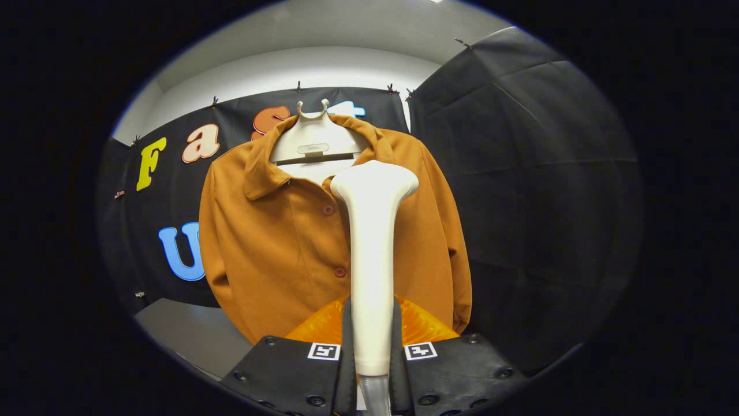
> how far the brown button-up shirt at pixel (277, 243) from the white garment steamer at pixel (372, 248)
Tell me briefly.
That's roughly 17.4 cm.
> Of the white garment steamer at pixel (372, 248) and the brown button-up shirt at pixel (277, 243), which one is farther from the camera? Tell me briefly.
My answer is the brown button-up shirt.
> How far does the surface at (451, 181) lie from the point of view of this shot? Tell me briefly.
Close to 76.7 cm.
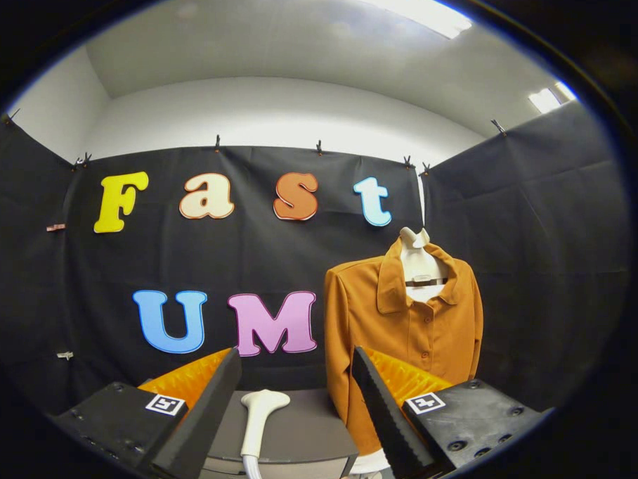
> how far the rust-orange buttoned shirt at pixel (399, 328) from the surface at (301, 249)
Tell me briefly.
That's roughly 63.1 cm.
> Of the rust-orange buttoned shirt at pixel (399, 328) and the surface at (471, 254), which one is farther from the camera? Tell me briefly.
My answer is the surface at (471, 254).
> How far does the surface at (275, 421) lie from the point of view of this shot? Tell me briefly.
Close to 35.3 cm.
